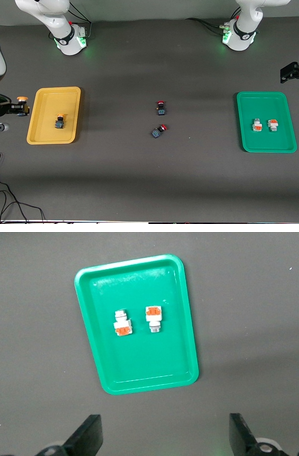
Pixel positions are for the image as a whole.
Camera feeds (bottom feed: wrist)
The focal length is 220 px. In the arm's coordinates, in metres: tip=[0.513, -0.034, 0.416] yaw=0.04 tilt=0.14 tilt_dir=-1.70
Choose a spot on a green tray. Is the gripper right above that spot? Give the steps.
Green tray: at (183, 320)
Spot straight below the gripper: (180, 333)
Offset right in the picture ≈ 0.010 m
Offset up in the picture ≈ 0.035 m
Picture right, in the arm's axes = (cos(yaw), sin(yaw)) = (cos(0.04), sin(0.04)) = (0.999, 0.040)
Picture up, in the arm's axes = (-sin(yaw), cos(yaw)) = (-0.040, 0.999)
Move = offset right × picture right + offset up × picture up = 0.010 × (0.999, 0.040) + 0.035 × (-0.040, 0.999) = (0.009, 0.035) m
Goal = tip + move = (0.513, -0.034) + (0.009, 0.035) = (0.522, 0.001) m
Distance to move = √(0.009² + 0.035²) = 0.036 m
Lined up (within 0.02 m)? 0.036 ≥ 0.02, so no
